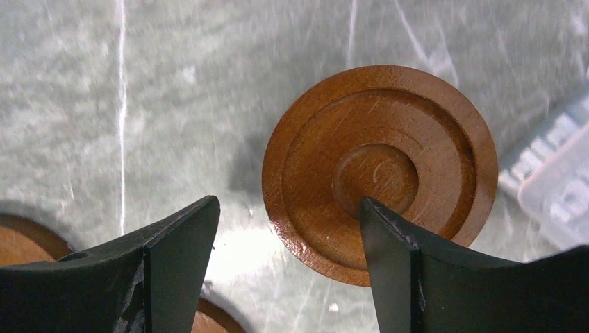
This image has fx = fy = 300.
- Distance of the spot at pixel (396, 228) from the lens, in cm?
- About 9.8cm.
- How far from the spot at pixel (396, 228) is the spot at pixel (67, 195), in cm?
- About 18.3cm.
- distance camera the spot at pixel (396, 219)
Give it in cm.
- About 10.7cm.
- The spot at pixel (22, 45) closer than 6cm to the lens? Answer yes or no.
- No.
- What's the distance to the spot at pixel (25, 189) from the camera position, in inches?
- About 6.9in.
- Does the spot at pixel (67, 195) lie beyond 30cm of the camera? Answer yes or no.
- No.
